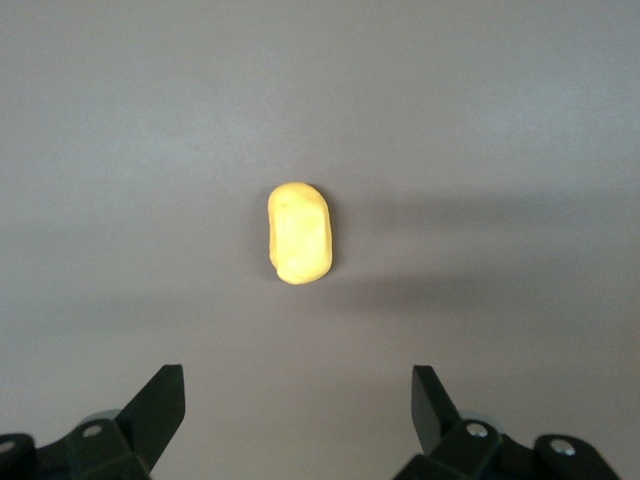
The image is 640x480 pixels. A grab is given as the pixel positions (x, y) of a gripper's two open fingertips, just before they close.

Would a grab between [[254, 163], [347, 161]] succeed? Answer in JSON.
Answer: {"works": false, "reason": "misses"}

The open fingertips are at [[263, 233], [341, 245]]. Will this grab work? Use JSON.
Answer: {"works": true}

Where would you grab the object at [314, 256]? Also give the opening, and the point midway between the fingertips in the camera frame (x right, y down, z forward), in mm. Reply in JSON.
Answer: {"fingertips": [[260, 231], [343, 230]], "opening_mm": 76, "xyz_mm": [-20, -12, 360]}

